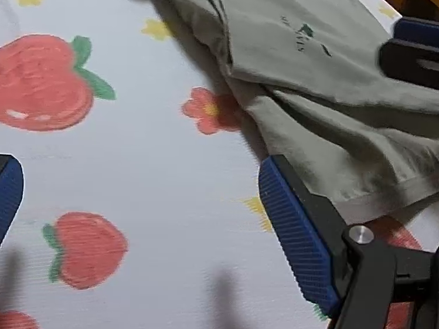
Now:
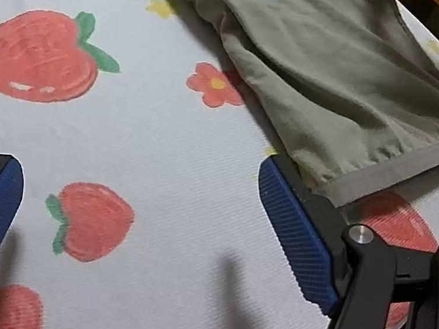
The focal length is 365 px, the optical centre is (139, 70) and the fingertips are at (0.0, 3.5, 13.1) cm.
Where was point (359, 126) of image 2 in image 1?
[355, 156]
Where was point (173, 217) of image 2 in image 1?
[167, 242]
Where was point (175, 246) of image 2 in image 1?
[169, 270]
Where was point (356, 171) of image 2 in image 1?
[348, 201]
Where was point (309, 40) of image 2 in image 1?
[308, 64]
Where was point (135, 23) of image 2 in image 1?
[131, 46]
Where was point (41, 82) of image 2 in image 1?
[37, 110]
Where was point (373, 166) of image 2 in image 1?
[366, 196]
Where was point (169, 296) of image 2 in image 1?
[162, 320]
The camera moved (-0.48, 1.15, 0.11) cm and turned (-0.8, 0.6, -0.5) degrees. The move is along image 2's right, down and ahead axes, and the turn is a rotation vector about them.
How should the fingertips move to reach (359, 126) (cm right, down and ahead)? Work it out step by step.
Same point in image 1: (355, 156)
Lens distortion: too large to triangulate
Depth by eye: about 16.8 cm
Right of the camera: about 11.8 cm
Down from the camera: about 3.0 cm
Offset = (right, down, depth) - fingertips = (11.8, 3.0, 16.8) - (0.0, 3.5, 13.1) = (11.8, -0.5, 3.7) cm
Would closing now pinch that exact spot? no
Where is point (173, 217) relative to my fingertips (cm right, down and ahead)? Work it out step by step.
Same point in image 1: (167, 242)
Lens distortion: too large to triangulate
Depth by eye: about 14.1 cm
Right of the camera: about 1.4 cm
Down from the camera: about 6.1 cm
Offset = (right, down, depth) - fingertips = (1.4, 6.1, 14.1) - (0.0, 3.5, 13.1) = (1.4, 2.6, 1.0) cm
Would closing now pinch that exact spot? no
